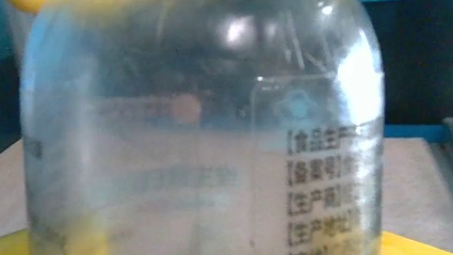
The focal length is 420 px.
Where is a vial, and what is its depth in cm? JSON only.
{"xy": [201, 154], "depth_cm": 4.8}
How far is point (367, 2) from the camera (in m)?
0.623
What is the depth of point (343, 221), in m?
0.052
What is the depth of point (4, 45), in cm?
76.1
